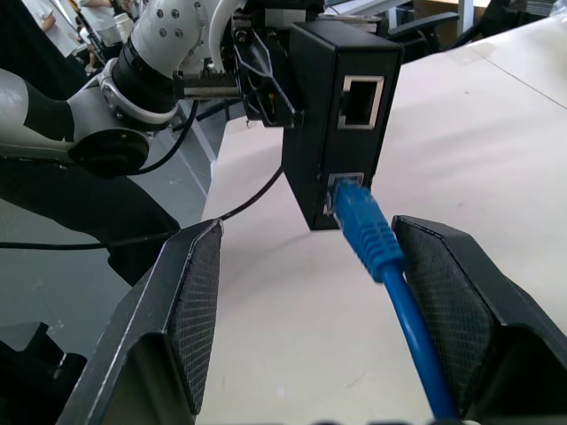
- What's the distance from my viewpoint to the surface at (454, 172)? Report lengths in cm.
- That's 32 centimeters.
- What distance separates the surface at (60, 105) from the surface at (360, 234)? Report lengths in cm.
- They're about 29 centimeters apart.
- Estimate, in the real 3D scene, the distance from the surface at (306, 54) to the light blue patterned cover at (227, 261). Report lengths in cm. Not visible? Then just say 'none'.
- none
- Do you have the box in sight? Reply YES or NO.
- YES
